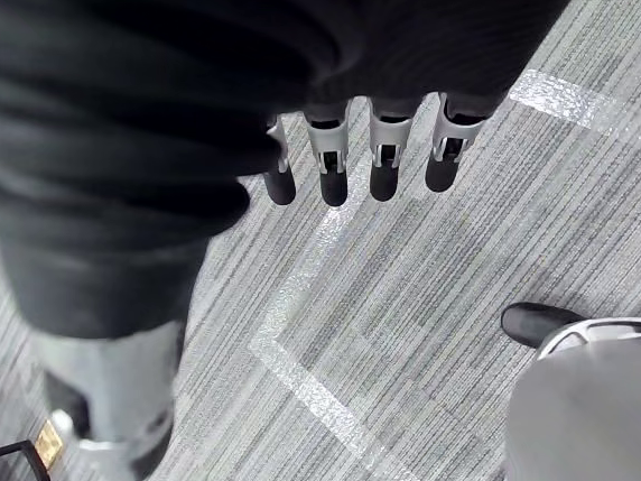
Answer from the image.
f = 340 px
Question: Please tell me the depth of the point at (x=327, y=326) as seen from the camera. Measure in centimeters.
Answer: 66.4

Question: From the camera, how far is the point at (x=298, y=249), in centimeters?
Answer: 71.0

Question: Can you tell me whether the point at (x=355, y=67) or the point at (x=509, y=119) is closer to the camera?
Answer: point at (x=355, y=67)

